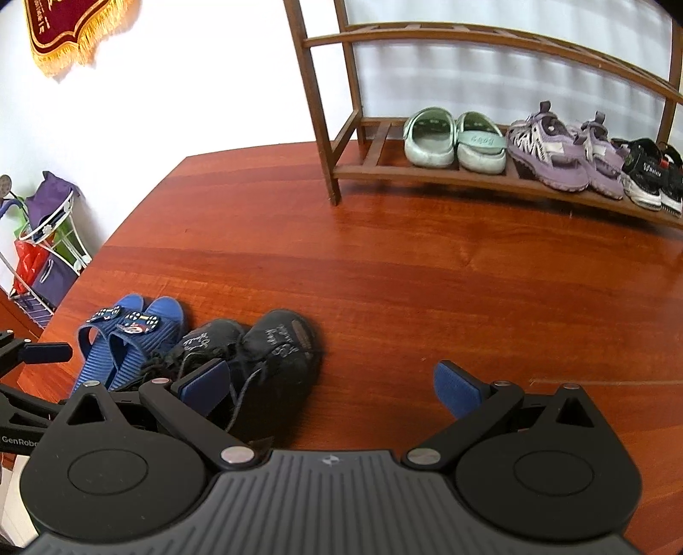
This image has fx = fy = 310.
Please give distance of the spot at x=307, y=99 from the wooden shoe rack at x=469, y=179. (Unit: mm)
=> 235
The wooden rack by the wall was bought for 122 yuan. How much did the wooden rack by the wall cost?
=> The wooden rack cost 122 yuan.
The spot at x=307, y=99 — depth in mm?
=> 351
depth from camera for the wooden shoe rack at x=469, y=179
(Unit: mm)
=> 381
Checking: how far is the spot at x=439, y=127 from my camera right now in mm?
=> 428
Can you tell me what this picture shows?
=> A robot gripper faces a reddish-brown wooden floor with blue sandals and dark shoes on the left, and a wooden rack holding more footwear against a white wall at the back.
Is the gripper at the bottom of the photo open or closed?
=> It is open.
